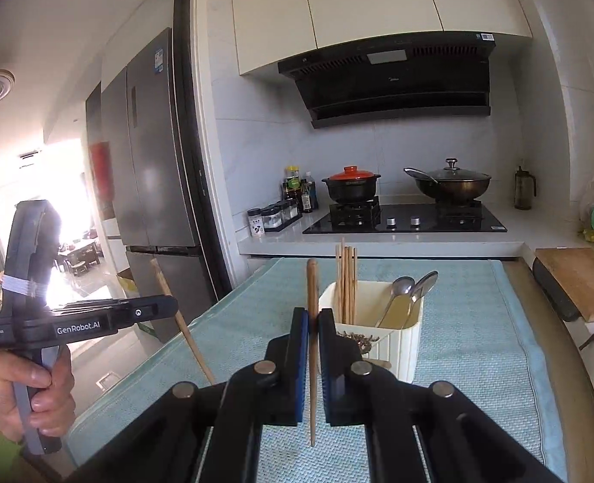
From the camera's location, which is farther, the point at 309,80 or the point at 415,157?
the point at 415,157

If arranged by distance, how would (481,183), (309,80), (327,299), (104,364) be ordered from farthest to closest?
(104,364) > (309,80) > (481,183) > (327,299)

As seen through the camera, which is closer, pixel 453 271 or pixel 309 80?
pixel 453 271

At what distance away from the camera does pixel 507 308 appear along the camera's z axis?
43.3 cm

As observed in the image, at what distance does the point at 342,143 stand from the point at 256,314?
101.8cm

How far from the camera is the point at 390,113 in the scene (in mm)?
1075

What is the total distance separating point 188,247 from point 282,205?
47.2 centimetres

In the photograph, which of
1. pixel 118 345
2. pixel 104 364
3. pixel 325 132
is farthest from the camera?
pixel 118 345

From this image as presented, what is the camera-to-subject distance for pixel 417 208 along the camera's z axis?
109.2 cm

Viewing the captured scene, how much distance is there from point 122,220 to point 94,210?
2.27 m

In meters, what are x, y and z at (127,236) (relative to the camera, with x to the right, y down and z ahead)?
(-1.084, -0.035, 1.442)

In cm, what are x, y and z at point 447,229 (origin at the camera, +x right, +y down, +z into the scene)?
(50.9, -4.3, 79.5)

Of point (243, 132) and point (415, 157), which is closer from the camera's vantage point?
point (243, 132)

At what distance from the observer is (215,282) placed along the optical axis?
110.6cm

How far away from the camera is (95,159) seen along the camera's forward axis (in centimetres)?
131.1

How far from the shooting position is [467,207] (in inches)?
33.11

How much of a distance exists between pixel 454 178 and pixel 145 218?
1445 mm

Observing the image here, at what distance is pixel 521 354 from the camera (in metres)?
0.30

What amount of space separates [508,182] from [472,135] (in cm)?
29.5

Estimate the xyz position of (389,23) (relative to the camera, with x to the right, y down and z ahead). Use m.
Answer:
(0.327, -0.809, 0.685)

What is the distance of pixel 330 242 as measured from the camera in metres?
0.88

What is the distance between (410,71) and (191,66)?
2.921 feet

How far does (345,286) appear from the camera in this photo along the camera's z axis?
0.45 metres
